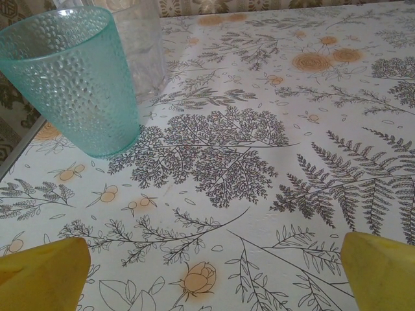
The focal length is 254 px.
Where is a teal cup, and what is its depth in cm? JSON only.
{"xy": [72, 78], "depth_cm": 14.7}
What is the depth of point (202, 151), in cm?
21.0
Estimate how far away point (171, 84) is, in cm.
28.0
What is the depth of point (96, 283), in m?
0.15
